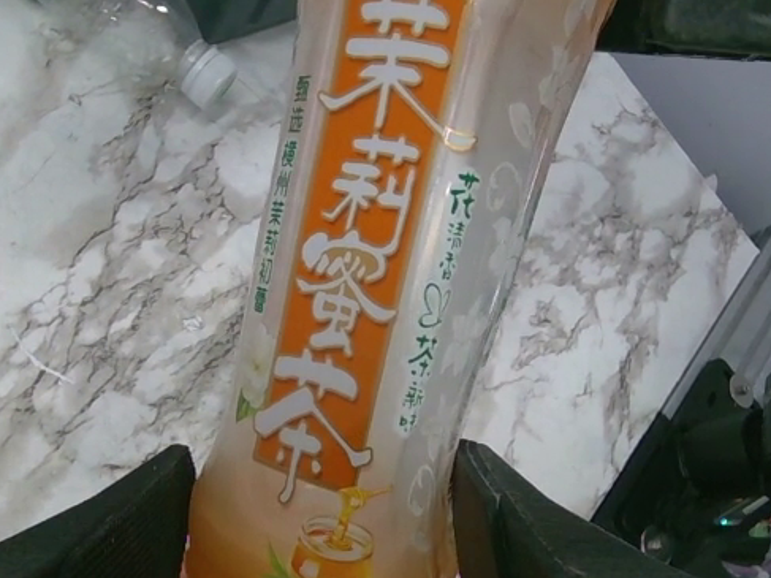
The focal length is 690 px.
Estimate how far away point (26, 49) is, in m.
0.39
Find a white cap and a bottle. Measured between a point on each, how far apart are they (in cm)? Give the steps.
White cap: pixel (211, 75), depth ≈ 39.0 cm
Bottle: pixel (136, 16), depth ≈ 42.2 cm
Gap in the image plane ≈ 7.3 cm
Depth gap = 42.2 - 39.0 = 3.2 cm
Total distance = √(gap in the image plane² + depth gap²) = √(7.3² + 3.2²) = 8.0 cm
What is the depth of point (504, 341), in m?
0.49
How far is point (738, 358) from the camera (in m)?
0.60
